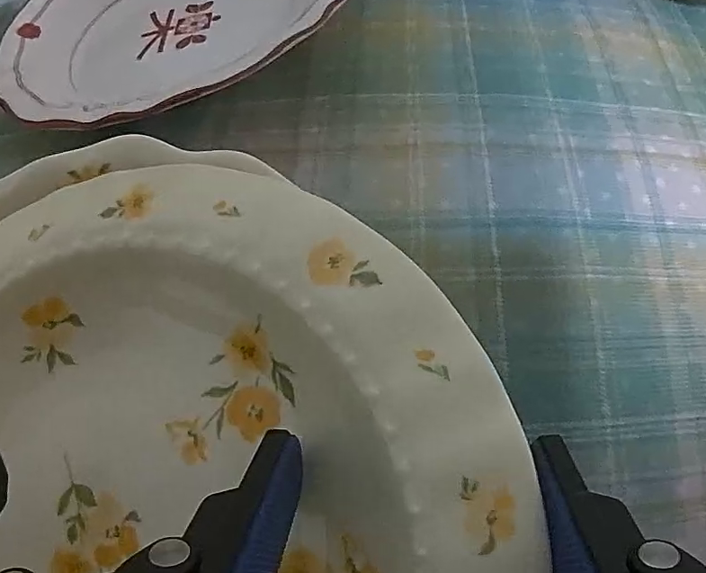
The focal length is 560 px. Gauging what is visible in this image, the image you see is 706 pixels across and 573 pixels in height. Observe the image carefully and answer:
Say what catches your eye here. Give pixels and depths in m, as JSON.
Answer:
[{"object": "desk", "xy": [641, 192], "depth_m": 0.180}]

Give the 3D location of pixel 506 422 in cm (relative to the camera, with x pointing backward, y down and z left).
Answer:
(-10.0, 2.6, -2.9)

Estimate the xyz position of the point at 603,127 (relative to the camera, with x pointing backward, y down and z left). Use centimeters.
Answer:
(-19.5, -6.3, -9.6)

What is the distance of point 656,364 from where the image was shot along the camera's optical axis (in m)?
0.15

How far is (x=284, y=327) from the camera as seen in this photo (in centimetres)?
12.4

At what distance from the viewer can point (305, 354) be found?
0.12 meters

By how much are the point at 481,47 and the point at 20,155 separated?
0.693 ft

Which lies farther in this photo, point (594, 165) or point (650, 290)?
point (594, 165)

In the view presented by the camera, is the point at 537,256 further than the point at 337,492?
Yes

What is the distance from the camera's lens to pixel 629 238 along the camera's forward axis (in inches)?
6.78

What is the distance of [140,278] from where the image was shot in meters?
0.14

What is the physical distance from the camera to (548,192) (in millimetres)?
182

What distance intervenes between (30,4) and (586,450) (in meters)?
0.32

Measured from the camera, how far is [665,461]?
13.8 centimetres

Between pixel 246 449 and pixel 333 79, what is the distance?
0.15 m

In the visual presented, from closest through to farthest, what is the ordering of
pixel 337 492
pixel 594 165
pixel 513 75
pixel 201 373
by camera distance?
pixel 337 492, pixel 201 373, pixel 594 165, pixel 513 75

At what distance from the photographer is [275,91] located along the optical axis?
21.4 centimetres

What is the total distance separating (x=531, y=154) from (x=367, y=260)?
0.331 ft
